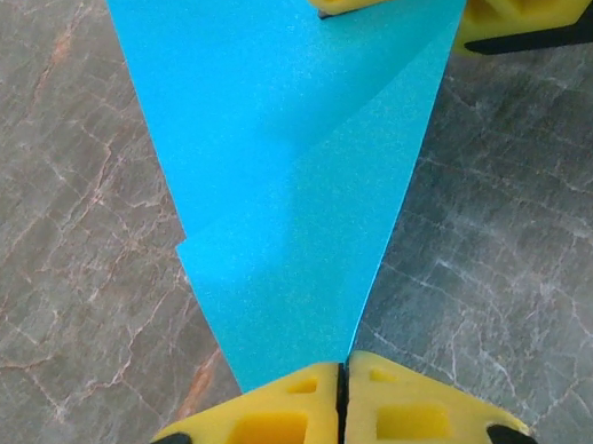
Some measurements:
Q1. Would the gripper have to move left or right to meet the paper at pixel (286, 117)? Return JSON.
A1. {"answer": "left"}

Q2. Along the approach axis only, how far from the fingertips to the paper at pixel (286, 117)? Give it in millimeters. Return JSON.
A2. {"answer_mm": 47}

